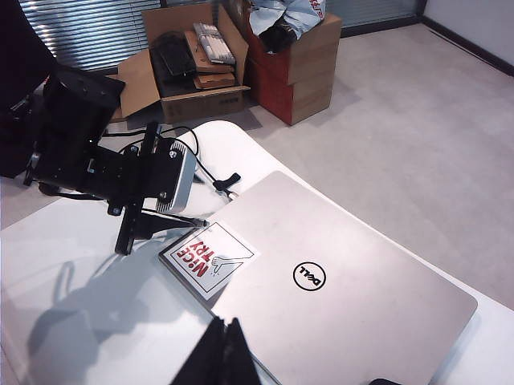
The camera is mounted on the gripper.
<question>Horizontal alignment with the laptop at <346, 272> requires moving which way, left or right?</question>
<answer>right</answer>
<question>Along the gripper's pointing direction, would the laptop at <346, 272> lie beyond a 10 cm advance? Write 1 for yes and 0 for no.</question>
<answer>1</answer>
